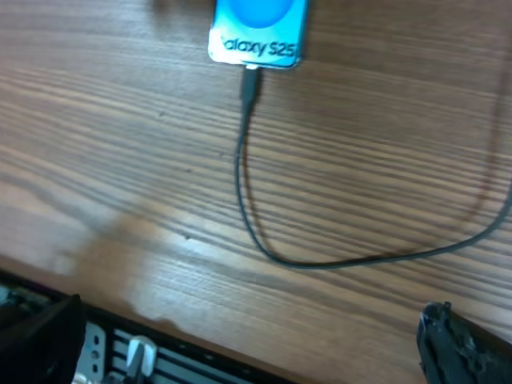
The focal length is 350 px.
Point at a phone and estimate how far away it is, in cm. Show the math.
Pixel: (257, 32)
Edges: (209, 34), (303, 34)
Span in pixels = 303 − 209 = 94 px
Real span ≈ 7.2 cm
Distance from the camera = focal length × real span ÷ span in pixels = 350 × 7.2 ÷ 94 = 26.8 cm
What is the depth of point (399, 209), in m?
0.253
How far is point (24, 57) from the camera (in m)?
0.326
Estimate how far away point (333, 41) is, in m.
0.243
